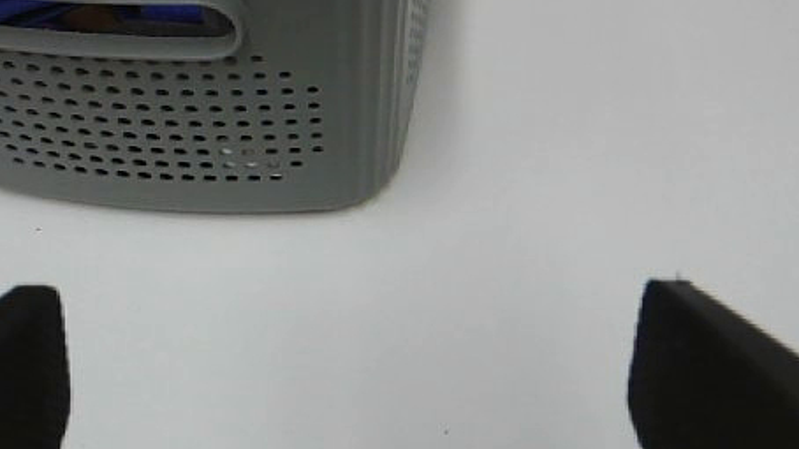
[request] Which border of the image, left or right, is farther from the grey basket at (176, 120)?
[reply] right
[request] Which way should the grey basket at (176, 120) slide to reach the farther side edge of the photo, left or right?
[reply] right
